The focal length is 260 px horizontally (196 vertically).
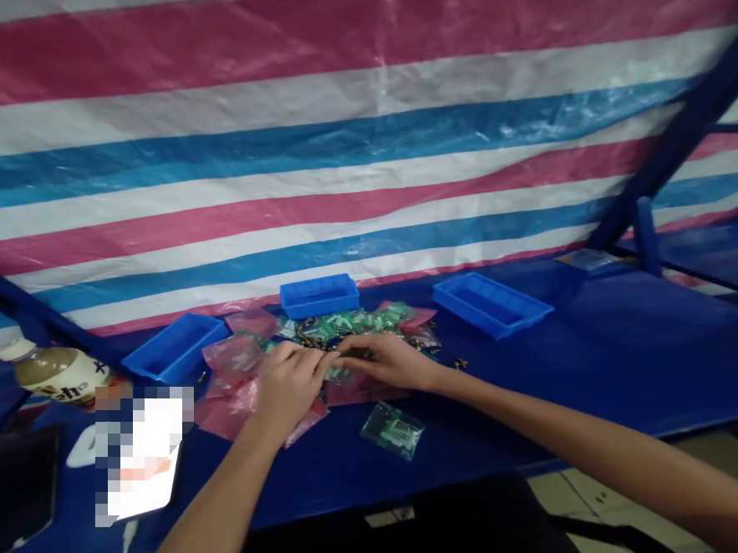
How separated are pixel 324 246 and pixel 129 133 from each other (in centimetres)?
37.2

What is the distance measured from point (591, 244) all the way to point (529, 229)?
19.6cm

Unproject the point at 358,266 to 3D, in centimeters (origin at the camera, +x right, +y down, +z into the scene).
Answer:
(-2.7, -2.9, 58.5)

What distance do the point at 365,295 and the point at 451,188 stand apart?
12.21 inches

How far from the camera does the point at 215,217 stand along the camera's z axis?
414 millimetres

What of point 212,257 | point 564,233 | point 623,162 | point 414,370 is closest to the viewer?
point 414,370

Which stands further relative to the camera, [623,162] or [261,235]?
[623,162]

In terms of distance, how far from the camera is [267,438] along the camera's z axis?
0.843 feet

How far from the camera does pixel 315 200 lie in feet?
1.493

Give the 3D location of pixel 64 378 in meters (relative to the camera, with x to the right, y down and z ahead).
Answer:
(-0.386, 0.173, 0.264)

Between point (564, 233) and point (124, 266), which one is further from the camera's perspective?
point (564, 233)

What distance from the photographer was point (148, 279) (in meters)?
0.432

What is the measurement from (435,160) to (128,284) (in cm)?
61.2

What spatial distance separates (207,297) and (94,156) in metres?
0.338

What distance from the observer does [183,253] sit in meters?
0.426

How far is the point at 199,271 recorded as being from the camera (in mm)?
463

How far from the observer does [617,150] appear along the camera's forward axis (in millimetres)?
546

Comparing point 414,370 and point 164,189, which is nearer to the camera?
point 414,370

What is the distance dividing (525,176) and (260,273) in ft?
1.826

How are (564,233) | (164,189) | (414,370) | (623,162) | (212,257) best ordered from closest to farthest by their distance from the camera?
1. (414,370)
2. (164,189)
3. (212,257)
4. (623,162)
5. (564,233)

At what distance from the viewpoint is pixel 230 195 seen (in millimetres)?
404

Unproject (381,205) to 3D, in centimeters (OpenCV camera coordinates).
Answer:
(1.9, -17.2, 49.6)

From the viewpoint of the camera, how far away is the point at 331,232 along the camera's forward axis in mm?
531
